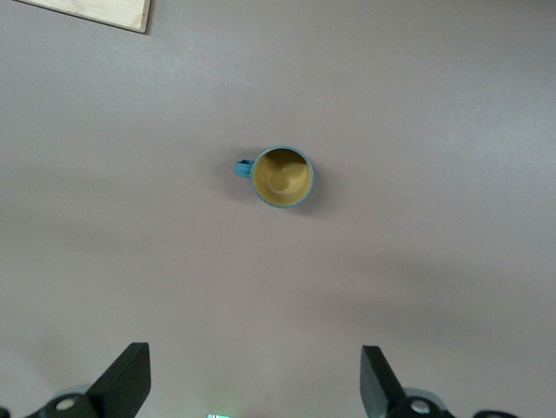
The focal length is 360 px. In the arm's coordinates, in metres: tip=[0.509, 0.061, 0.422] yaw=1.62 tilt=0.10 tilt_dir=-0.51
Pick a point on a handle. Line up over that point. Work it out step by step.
Handle: at (244, 167)
Going straight down, the gripper lands at: (286, 206)
Gap right in the image ≈ -0.054 m
Gap up in the image ≈ 0.068 m
Image right, in the arm's axes = (cos(yaw), sin(yaw)) = (cos(1.62), sin(1.62)) = (-0.049, 0.999)
Image up, in the arm's axes = (-sin(yaw), cos(yaw)) = (-0.999, -0.049)
Move = gap right * image right + gap up * image up = -0.054 * (-0.049, 0.999) + 0.068 * (-0.999, -0.049) = (-0.065, -0.057) m
Goal = tip + move = (0.509, 0.061) + (-0.065, -0.057) = (0.444, 0.004) m
Length of the move = sqrt((-0.065)^2 + (-0.057)^2) = 0.086 m
Lined up already (within 0.02 m)? 0.086 >= 0.02, so no
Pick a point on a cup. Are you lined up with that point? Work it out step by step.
Cup: at (281, 174)
Going straight down, the gripper lands at: (286, 206)
Gap right in the image ≈ -0.007 m
Gap up in the image ≈ 0.051 m
Image right, in the arm's axes = (cos(yaw), sin(yaw)) = (cos(1.62), sin(1.62)) = (-0.049, 0.999)
Image up, in the arm's axes = (-sin(yaw), cos(yaw)) = (-0.999, -0.049)
Move = gap right * image right + gap up * image up = -0.007 * (-0.049, 0.999) + 0.051 * (-0.999, -0.049) = (-0.051, -0.009) m
Goal = tip + move = (0.509, 0.061) + (-0.051, -0.009) = (0.458, 0.052) m
Length of the move = sqrt((-0.051)^2 + (-0.009)^2) = 0.052 m
Lined up (within 0.02 m)? 0.052 >= 0.02, so no
